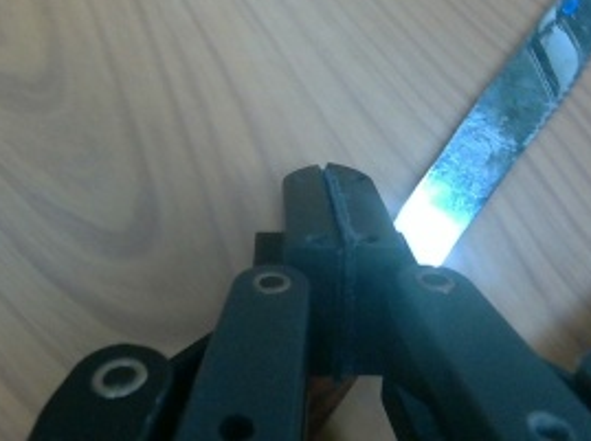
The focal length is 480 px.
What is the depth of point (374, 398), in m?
0.09
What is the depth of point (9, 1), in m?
0.13
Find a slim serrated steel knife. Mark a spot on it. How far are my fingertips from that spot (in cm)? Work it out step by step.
Where the fingertips would meet: pixel (316, 205), depth ≈ 11.2 cm
Slim serrated steel knife: pixel (523, 95), depth ≈ 11.3 cm
Forward = object depth - fingertip depth = 11.3 - 11.2 = 0.1 cm
Right of the fingertips ≈ 5.0 cm
Down from the fingertips ≈ -2.6 cm
Distance = √(forward² + right² + down²) = √(0.1² + 5.0² + (-2.6)²) = 5.6 cm
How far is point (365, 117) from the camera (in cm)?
11.6
